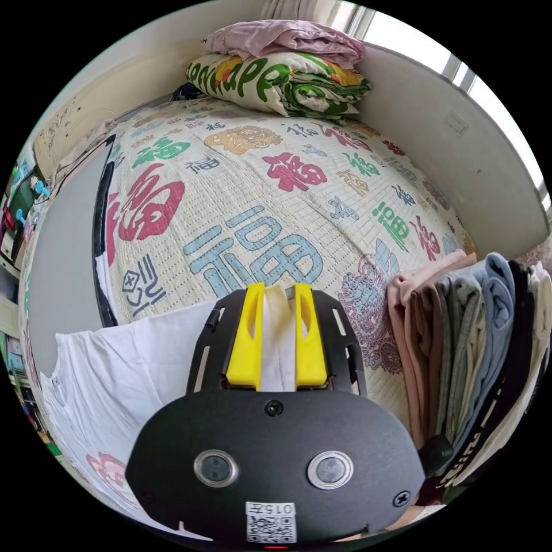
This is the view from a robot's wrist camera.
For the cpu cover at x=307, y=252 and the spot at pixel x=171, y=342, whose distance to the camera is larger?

I'd need a view that shows the cpu cover, and this one doesn't.

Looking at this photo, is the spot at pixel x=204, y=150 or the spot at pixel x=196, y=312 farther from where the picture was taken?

The spot at pixel x=204, y=150, by depth.

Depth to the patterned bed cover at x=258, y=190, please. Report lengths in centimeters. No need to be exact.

That's 29 centimetres.

